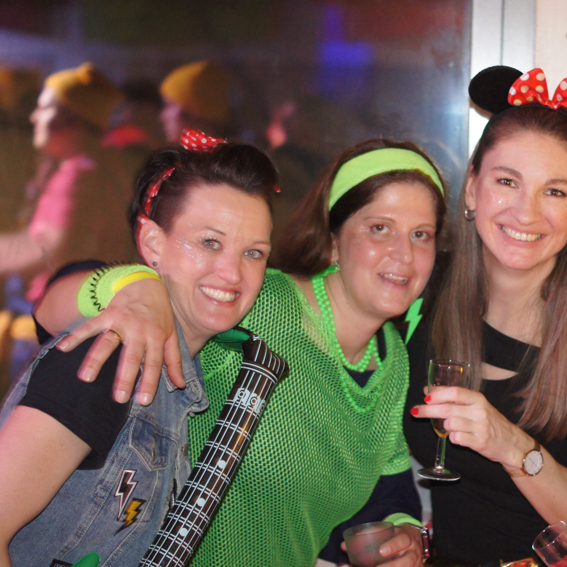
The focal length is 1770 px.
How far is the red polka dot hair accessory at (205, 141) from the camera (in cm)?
228.0
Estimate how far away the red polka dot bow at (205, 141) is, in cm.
228.0
